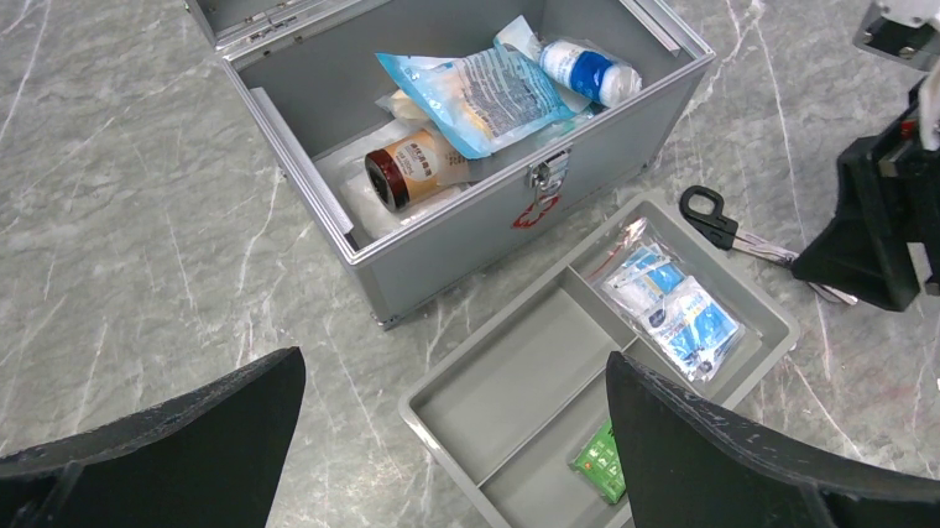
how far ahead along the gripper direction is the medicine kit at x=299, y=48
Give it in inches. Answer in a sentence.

Along the gripper's pointing direction, the medicine kit at x=299, y=48 lies ahead of the fingertips by 9.9 inches.

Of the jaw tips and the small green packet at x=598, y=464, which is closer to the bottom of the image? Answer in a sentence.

The small green packet at x=598, y=464 is nearer the bottom of the image than the jaw tips.

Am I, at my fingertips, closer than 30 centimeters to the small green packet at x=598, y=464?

yes

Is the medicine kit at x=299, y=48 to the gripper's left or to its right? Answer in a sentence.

Aligning the TCP with the medicine kit at x=299, y=48 requires a shift to the left.

